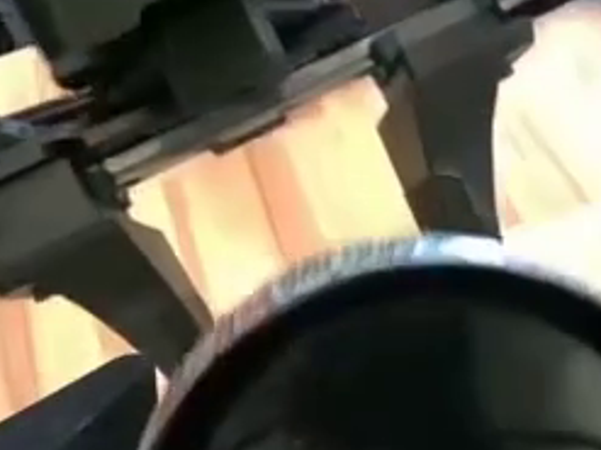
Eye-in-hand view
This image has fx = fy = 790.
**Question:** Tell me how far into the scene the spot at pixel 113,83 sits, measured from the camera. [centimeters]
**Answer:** Roughly 16.6 cm

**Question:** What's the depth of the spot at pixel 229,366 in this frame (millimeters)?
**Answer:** Roughly 84 mm

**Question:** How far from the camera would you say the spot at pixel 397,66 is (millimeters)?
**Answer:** Roughly 170 mm

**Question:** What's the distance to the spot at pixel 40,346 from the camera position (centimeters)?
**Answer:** Roughly 55.7 cm

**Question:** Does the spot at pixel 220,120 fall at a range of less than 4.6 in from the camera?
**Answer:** Nope

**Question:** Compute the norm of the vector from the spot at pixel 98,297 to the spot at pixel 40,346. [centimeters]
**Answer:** Roughly 42.4 cm

